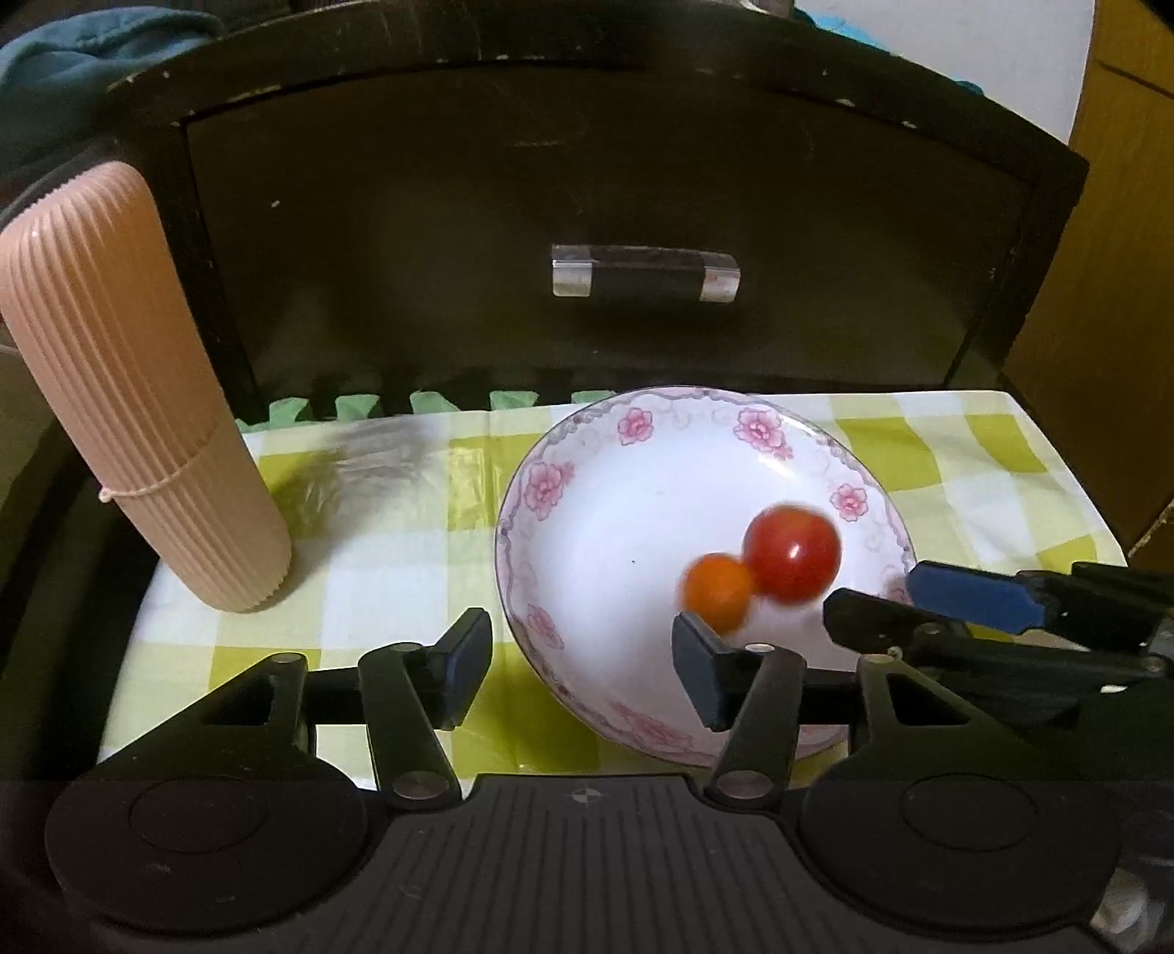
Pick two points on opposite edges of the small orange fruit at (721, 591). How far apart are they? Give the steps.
True size: about 3.1 cm
Opposite edges: (687, 568), (748, 610)
Size in pixels = sqrt((748 - 687)^2 + (610 - 568)^2) = 74 px
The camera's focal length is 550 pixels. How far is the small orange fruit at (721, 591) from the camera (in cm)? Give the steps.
Distance = focal length * true size / size in pixels = 550 * 3.1 / 74 = 23.0 cm
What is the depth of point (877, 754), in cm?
6.1
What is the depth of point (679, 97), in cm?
19.0
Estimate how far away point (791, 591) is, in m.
0.21
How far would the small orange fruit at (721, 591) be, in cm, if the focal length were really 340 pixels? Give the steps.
Distance = focal length * true size / size in pixels = 340 * 3.1 / 74 = 14.2 cm
